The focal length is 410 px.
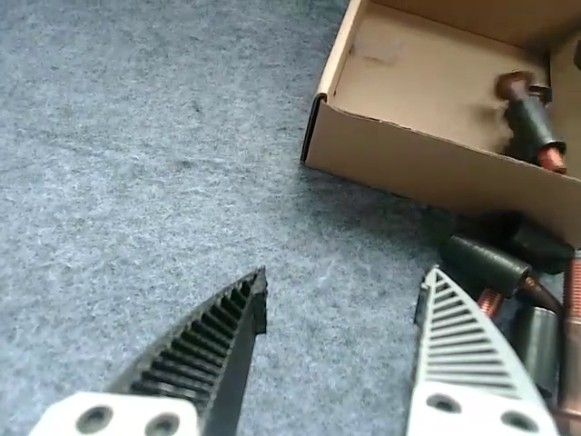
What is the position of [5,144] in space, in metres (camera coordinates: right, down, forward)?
(-0.143, -0.037, 0.206)

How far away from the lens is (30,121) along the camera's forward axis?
214 mm

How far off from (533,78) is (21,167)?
28.5 cm

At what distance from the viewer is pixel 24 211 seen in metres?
0.19

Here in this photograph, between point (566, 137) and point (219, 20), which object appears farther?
point (219, 20)

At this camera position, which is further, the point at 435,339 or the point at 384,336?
the point at 384,336

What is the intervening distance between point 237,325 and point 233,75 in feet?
0.58

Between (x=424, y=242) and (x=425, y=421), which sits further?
(x=424, y=242)

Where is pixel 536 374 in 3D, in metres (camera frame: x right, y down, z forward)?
(0.098, 0.062, 0.163)

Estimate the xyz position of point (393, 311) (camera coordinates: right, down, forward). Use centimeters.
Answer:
(4.7, 4.2, 18.5)

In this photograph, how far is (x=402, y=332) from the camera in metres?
0.18

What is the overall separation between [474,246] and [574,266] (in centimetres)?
4.3

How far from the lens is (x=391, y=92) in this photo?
245 mm

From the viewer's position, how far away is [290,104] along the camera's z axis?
0.24 meters

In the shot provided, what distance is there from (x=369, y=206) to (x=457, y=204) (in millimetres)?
45

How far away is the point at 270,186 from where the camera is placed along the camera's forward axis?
0.685 feet

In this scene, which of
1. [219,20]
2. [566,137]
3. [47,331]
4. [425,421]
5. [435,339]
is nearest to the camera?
[425,421]

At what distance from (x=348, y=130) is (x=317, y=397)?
112mm

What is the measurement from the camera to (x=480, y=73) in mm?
260

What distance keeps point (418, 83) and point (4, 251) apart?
237 millimetres

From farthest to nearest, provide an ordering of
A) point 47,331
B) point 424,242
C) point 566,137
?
point 566,137, point 424,242, point 47,331

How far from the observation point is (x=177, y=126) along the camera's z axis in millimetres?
221

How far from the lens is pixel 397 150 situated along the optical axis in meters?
0.18
